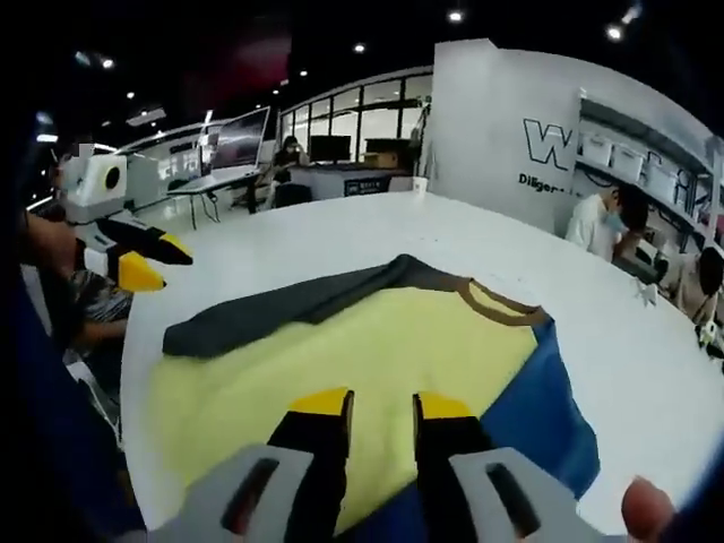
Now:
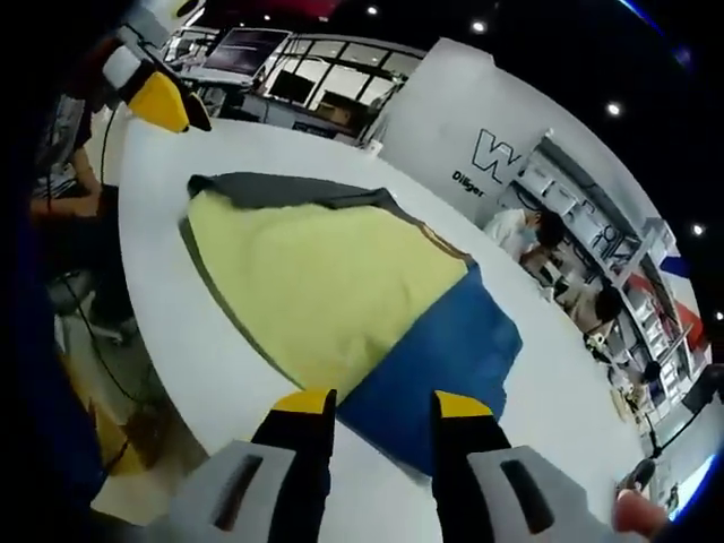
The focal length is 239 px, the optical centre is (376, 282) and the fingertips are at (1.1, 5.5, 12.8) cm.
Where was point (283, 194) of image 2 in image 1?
[258, 321]
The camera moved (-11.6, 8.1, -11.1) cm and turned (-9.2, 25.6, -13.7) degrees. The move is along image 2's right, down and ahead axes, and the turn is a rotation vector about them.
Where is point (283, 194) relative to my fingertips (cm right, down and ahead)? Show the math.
In image 1: (258, 321)
Lens distortion: small
Corrected for the turn = (258, 321) rotated by (9.2, -25.6, 13.7) degrees = (69, 232)
Disparity in x = 69 - 283 = -214 px
Pixels from centre = 69 - 376 = -307 px
Depth = (focal length × move right - pixels from centre × move ahead) / disparity = (239 × (-11.6) - (-307) × (-11.1)) / (-214) = (-2772.4 - 3407.7) / (-214) = -6180.1 / (-214) = 28.9 cm
Right of the camera ≈ -12.6 cm
Down from the camera ≈ -12.0 cm
From the fingertips = (right, down, depth) - fingertips = (-12.6, -12.0, 28.9) - (1.1, 5.5, 12.8) = (-13.7, -17.5, 16.1) cm
Between the fingers? no
